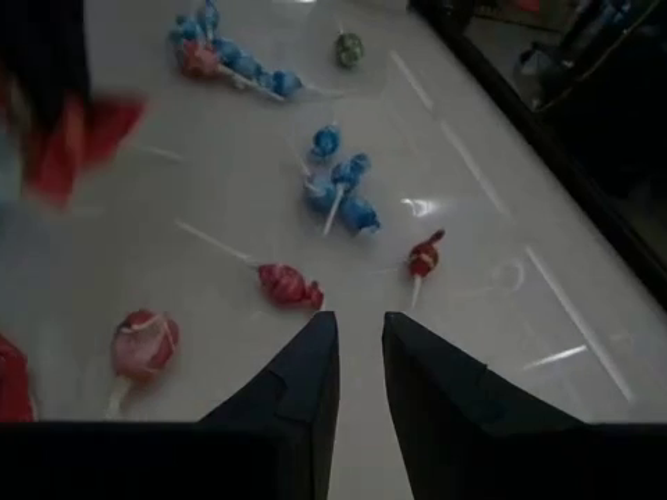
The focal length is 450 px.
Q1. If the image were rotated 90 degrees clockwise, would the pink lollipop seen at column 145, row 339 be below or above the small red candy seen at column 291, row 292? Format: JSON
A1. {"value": "above"}

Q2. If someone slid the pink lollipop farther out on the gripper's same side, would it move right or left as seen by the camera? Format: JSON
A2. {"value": "left"}

